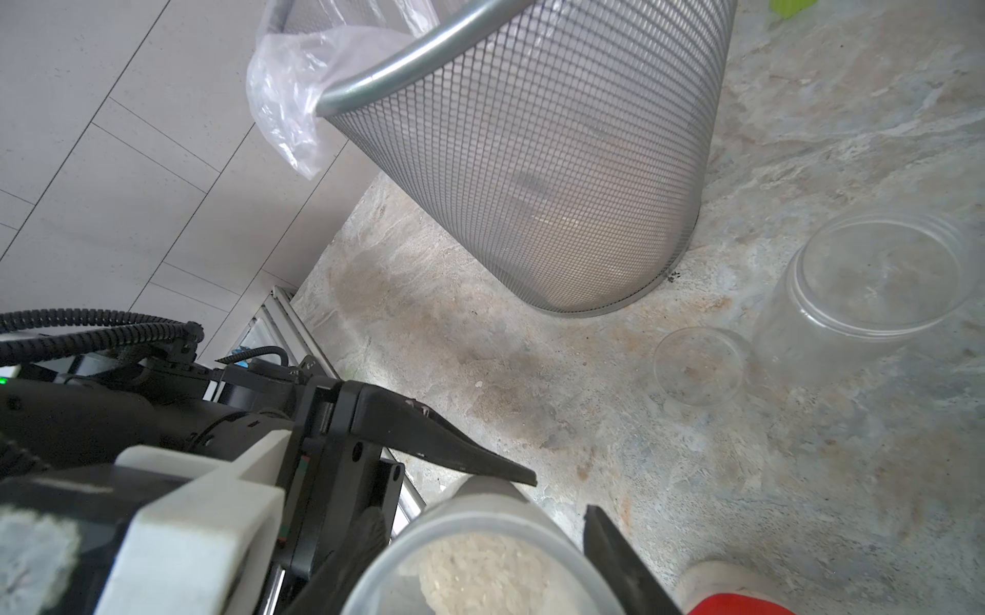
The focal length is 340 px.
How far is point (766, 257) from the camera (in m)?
0.297
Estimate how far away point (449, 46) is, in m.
0.110
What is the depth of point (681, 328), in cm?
31.0
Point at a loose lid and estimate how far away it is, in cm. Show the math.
Position in the image: (698, 364)
Edges: (703, 326), (703, 406)
Size in the image = 406 - 326 = 80 px
Real size ≈ 6.4 cm
Depth = focal length × real size / size in the image = 340 × 6.4 / 80 = 27.2 cm
